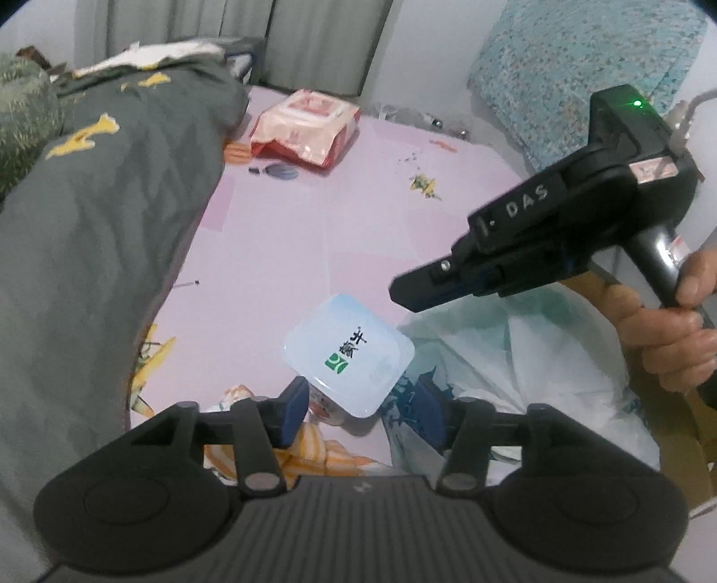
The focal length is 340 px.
Question: What is the distance between the camera and the pink sheet located at x=278, y=233? (in mm)
Answer: 307 mm

Question: Can you tell how far pixel x=428, y=126 is from the camera? (in mm)
Answer: 1679 mm

Question: Is pixel x=345, y=62 nearer to the point the photo was taken from than pixel x=599, y=158? Write 1 for yes and 0 for no.
Answer: 0

